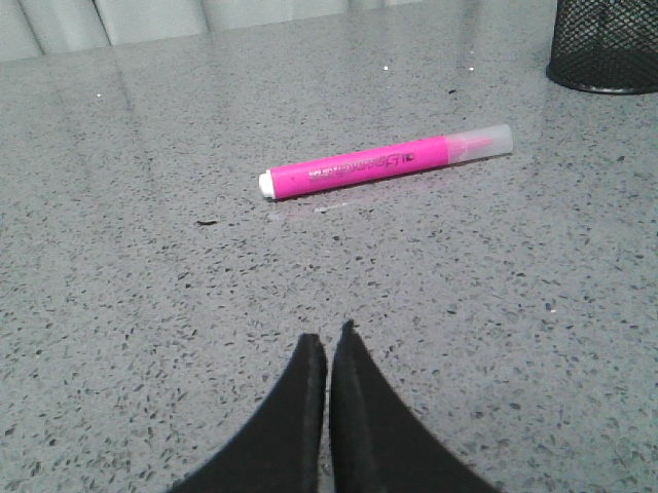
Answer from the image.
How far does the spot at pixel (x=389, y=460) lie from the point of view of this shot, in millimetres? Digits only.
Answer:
68
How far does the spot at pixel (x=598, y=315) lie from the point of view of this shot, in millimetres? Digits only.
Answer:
174
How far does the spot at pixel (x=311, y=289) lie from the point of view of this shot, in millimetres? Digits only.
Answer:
201
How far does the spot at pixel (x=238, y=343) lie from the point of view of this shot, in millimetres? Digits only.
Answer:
182
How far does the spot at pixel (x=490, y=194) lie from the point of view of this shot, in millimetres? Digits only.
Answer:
241
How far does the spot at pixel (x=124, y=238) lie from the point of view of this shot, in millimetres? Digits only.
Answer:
245
